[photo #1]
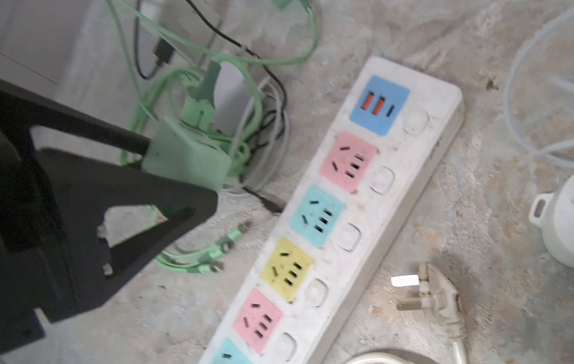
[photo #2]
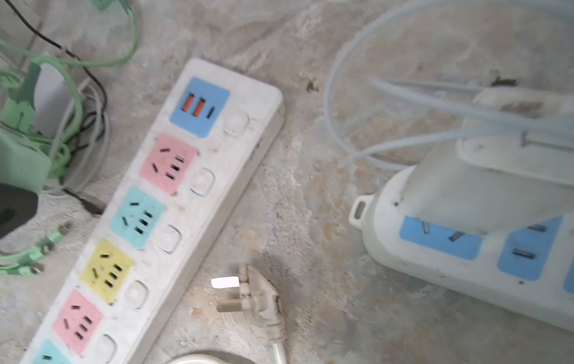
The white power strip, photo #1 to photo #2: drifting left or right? Left
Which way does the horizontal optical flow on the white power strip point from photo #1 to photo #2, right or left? Left
